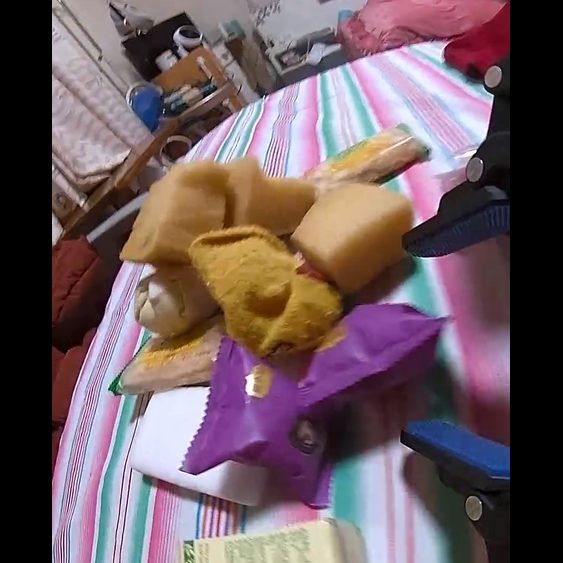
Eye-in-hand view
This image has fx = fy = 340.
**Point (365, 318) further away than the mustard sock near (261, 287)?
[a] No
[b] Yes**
a

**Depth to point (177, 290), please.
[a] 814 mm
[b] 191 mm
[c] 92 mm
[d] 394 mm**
b

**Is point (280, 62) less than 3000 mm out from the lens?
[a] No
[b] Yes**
b

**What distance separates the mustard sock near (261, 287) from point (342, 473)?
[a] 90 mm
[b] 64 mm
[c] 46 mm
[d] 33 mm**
a

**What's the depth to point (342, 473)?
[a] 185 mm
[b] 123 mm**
b

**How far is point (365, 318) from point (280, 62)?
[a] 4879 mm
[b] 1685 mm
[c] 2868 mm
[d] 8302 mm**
c

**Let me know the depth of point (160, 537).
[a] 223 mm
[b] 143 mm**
b

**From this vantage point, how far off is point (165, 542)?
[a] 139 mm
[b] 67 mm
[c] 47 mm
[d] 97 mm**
a

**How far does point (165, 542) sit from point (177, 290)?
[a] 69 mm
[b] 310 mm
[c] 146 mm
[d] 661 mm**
c

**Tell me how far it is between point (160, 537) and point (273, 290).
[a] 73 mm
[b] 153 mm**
b

